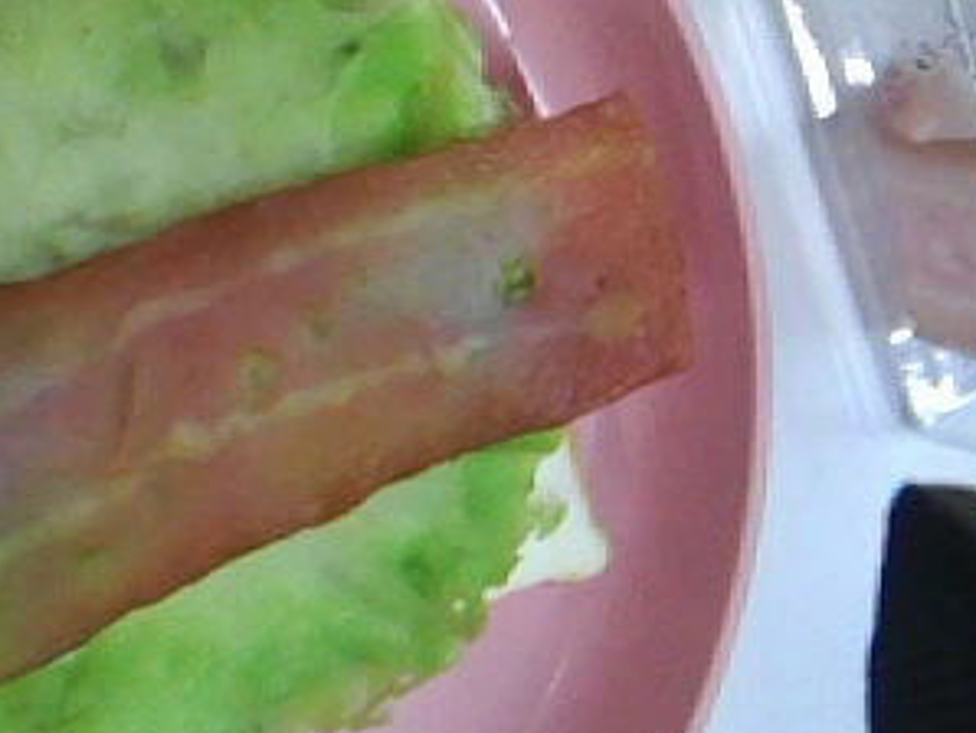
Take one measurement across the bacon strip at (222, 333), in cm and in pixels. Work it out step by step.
Physical size ≈ 4.2 cm
Opposite edges: (174, 230), (310, 524)
Apparent size = √((310 − 174)² + (524 − 230)²) = 324 px
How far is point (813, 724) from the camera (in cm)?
30.5
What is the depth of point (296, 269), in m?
0.20
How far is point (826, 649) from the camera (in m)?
0.31
